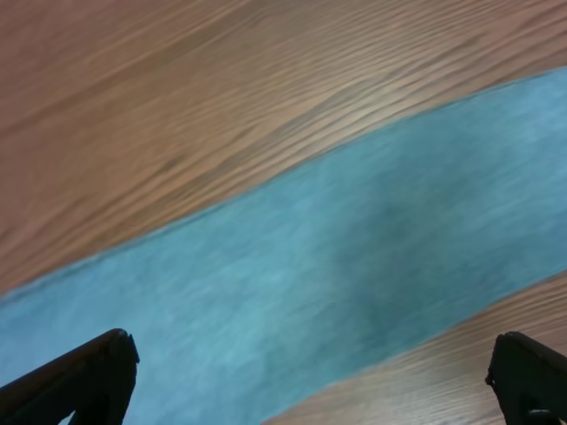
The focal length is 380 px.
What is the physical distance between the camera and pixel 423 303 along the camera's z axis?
301mm

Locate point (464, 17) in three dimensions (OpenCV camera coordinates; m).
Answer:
(0.142, -0.153, 0.288)

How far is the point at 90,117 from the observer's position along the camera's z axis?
0.369 metres

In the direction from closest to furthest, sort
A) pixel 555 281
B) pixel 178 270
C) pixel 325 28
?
pixel 555 281 < pixel 325 28 < pixel 178 270

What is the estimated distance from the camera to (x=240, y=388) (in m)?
0.340

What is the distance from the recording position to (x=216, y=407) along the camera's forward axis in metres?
0.345

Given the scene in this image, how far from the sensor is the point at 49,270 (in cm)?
38.3

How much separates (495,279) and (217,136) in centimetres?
25.8

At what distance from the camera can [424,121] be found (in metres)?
0.297

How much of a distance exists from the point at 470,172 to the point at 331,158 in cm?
11.1

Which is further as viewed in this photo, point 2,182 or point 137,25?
point 2,182

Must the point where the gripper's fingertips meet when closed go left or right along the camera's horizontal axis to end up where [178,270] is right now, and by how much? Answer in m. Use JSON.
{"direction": "left", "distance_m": 0.100}

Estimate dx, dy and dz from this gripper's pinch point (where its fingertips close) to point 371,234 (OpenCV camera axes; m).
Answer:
(0.065, -0.017, 0.214)

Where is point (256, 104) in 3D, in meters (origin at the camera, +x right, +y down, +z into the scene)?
(-0.022, -0.092, 0.330)

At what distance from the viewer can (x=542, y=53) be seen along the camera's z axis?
0.275 meters

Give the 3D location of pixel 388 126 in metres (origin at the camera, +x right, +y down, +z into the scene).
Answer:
(0.085, -0.069, 0.304)

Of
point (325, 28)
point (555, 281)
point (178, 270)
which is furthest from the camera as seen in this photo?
point (178, 270)

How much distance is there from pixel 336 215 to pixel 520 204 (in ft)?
0.471

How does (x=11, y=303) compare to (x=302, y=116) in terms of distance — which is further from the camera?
(x=11, y=303)

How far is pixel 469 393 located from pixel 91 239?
35.7 cm

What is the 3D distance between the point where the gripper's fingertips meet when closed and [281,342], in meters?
0.248

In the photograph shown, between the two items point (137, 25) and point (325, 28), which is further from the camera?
point (137, 25)

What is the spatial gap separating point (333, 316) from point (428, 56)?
225mm

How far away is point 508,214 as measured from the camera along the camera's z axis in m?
0.284

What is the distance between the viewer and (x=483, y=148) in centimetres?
28.7

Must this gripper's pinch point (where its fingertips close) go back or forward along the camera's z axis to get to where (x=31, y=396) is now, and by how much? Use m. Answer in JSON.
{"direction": "back", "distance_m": 0.029}

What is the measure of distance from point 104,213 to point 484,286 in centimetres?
33.8
